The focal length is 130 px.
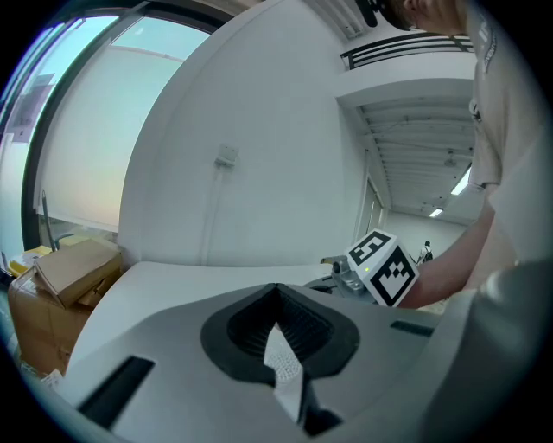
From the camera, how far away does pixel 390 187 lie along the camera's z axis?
3.074 metres

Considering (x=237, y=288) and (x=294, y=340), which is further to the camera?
(x=237, y=288)

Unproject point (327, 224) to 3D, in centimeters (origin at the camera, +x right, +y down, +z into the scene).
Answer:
(46.7, 2.7, 117.4)

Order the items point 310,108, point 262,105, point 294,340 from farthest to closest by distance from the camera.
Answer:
point 310,108 > point 262,105 > point 294,340

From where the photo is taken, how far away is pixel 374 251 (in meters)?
0.130

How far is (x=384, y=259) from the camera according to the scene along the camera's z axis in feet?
0.357

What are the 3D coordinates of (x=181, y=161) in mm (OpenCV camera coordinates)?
(-374, -235, 414)

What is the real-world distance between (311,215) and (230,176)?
664mm

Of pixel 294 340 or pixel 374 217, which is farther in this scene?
pixel 374 217

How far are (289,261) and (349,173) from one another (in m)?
1.221

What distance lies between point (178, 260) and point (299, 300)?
1.949 feet

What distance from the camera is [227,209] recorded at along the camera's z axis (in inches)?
22.73

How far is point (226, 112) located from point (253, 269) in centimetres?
75.5

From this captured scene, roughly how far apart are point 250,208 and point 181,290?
1.510ft

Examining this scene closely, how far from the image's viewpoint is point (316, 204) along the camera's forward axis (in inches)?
39.79

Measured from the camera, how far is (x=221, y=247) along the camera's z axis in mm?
587

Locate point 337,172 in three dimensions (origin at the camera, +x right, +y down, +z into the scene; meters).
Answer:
(0.585, -0.477, 1.157)

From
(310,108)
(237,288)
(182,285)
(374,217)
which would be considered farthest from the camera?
(374,217)

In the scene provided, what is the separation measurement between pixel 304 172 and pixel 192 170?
68.1 cm

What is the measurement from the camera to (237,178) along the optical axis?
1.899ft

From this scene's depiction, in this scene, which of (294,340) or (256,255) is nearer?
(294,340)

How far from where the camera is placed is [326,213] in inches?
44.39

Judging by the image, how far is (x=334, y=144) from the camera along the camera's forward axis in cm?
106.3
